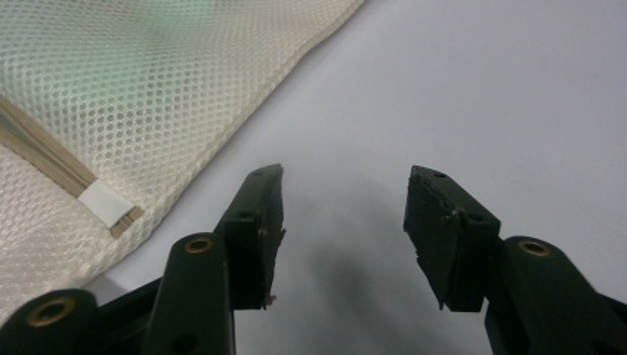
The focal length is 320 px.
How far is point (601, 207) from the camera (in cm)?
15.1
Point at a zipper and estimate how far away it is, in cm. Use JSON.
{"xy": [24, 136], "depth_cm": 14.3}
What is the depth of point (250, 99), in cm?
16.3
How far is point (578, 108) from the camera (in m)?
0.182
